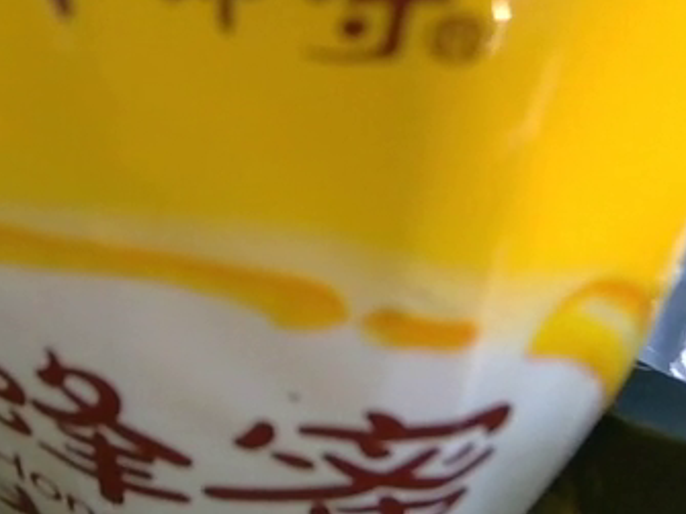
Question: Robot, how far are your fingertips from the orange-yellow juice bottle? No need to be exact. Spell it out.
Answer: eleven centimetres

